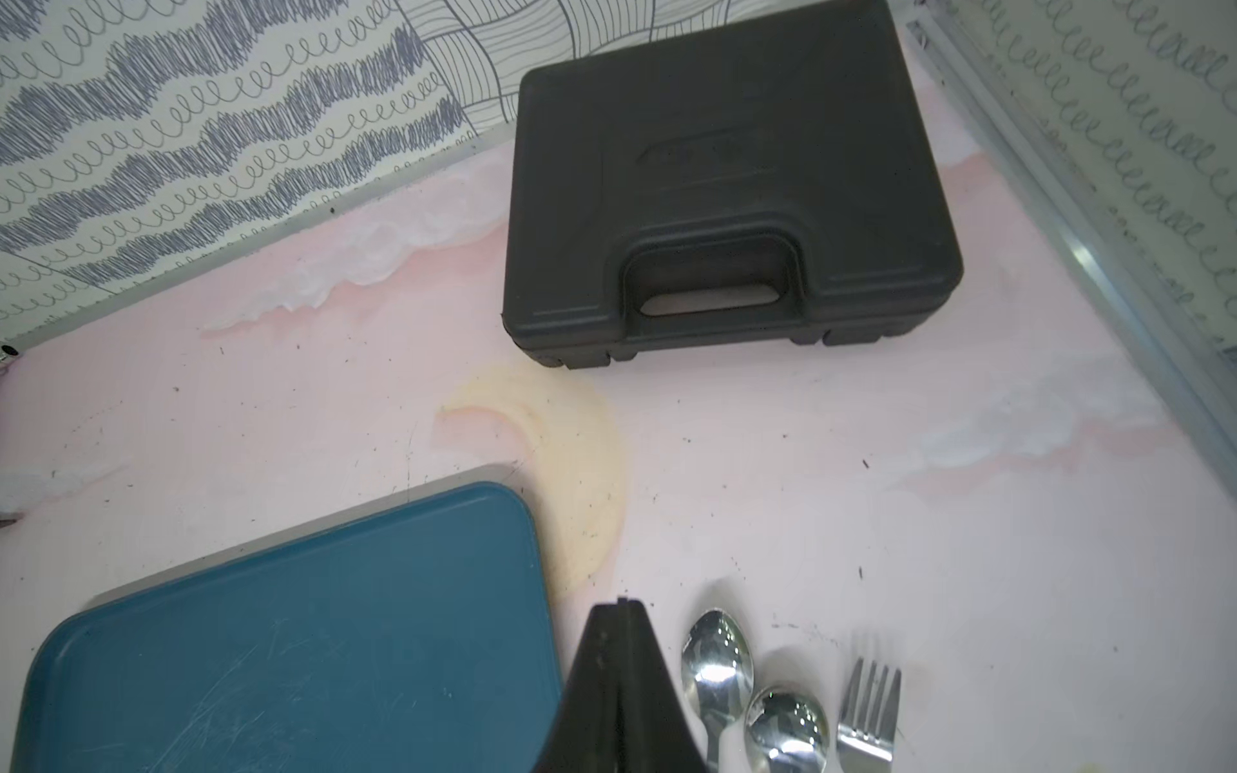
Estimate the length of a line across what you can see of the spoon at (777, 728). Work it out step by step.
Physical size: about 3.6 cm
Opposite edges: (745, 728), (828, 728)
Size in pixels = 828 - 745 = 83 px
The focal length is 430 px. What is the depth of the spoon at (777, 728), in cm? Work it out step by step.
Distance from the camera = focal length * physical size / size in pixels = 430 * 3.6 / 83 = 18.7 cm
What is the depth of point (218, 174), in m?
0.368
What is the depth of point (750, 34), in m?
0.259
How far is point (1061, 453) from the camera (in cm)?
22.2
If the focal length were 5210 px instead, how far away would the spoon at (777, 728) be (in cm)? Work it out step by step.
Distance from the camera = focal length * physical size / size in pixels = 5210 * 3.6 / 83 = 226.0 cm
